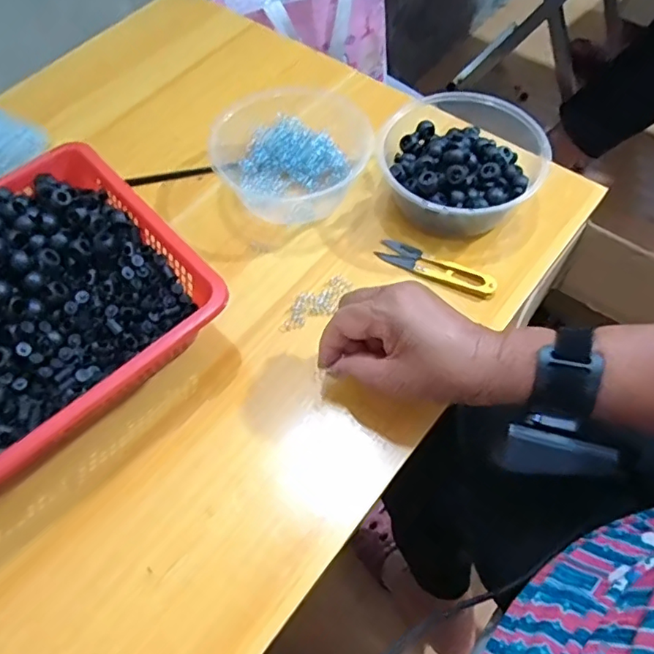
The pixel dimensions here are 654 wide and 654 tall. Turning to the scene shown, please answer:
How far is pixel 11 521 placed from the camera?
37.9 cm

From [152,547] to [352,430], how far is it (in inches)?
6.23

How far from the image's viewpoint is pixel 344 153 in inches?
20.64

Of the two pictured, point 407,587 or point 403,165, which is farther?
point 407,587

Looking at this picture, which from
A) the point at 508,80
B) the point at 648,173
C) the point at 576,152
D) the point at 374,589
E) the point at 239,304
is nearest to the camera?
the point at 239,304

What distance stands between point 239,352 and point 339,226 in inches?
6.03

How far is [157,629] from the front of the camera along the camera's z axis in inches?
13.31

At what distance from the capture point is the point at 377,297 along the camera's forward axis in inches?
14.02

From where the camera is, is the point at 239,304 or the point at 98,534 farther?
the point at 239,304

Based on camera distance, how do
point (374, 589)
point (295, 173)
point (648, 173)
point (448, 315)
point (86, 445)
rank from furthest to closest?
point (648, 173), point (374, 589), point (295, 173), point (86, 445), point (448, 315)

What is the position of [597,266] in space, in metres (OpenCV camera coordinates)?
(0.416, -0.093, 0.838)

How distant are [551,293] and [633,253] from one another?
14.3 centimetres

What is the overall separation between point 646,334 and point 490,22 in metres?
1.38

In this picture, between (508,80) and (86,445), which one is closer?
(86,445)

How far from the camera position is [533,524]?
1.396ft

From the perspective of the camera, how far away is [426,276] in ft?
1.52

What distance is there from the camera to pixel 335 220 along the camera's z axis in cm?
50.4

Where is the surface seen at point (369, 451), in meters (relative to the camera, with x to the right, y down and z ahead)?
(0.031, 0.091, 0.399)

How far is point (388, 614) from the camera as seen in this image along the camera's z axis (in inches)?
30.72

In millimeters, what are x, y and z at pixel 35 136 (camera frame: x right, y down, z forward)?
(-288, -189, 539)

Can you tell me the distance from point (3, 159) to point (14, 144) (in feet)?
0.09

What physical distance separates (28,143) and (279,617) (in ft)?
1.58

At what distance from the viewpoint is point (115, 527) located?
1.218 ft
